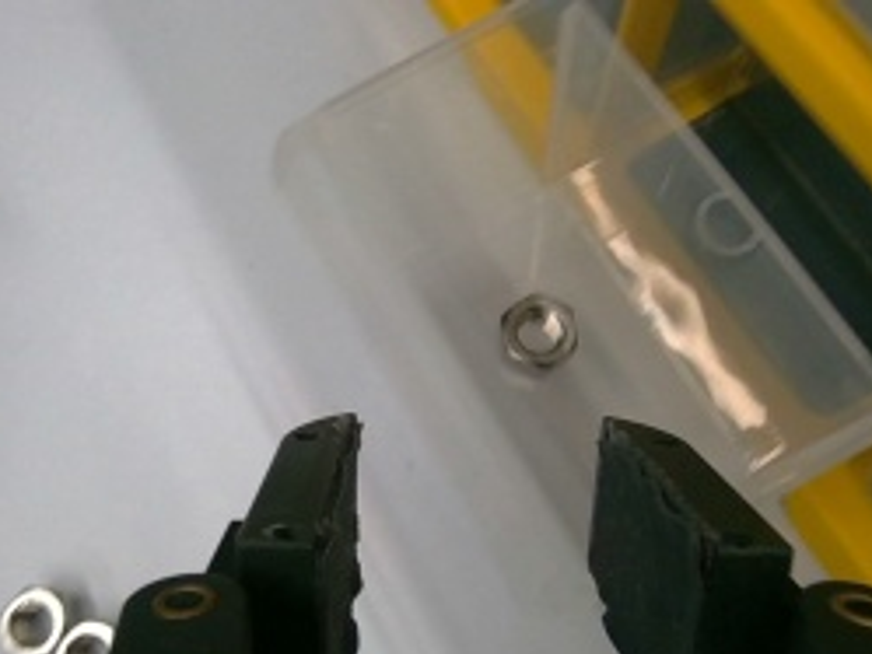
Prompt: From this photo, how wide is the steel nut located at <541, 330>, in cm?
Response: 2.4 centimetres

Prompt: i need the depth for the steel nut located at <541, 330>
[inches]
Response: 10.0 inches

